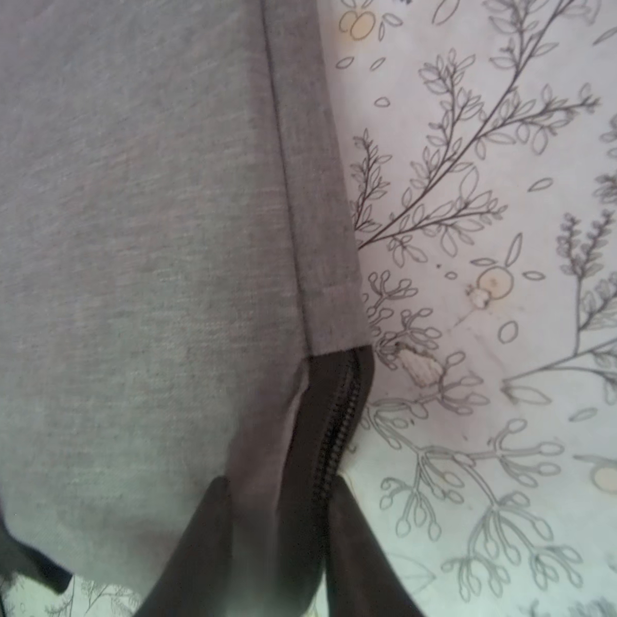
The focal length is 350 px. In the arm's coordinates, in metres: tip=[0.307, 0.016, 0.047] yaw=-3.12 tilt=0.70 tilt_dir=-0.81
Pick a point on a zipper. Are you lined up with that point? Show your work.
Zipper: at (337, 422)
Spot straight below the gripper: (277, 503)
Gap right in the picture ≈ 0.014 m
Gap up in the picture ≈ 0.021 m
Picture right, in the arm's axes = (cos(yaw), sin(yaw)) = (cos(-3.12), sin(-3.12)) = (-1.000, -0.022)
Picture up, in the arm's axes = (-sin(yaw), cos(yaw)) = (0.022, -1.000)
Move = gap right × picture right + gap up × picture up = 0.014 × (-1.000, -0.022) + 0.021 × (0.022, -1.000) = (-0.014, -0.021) m
Goal = tip + move = (0.307, 0.016) + (-0.014, -0.021) = (0.293, -0.005) m
Distance to move = √((-0.014)² + (-0.021)²) = 0.025 m
Lined up (within 0.02 m)? 0.025 ≥ 0.02, so no
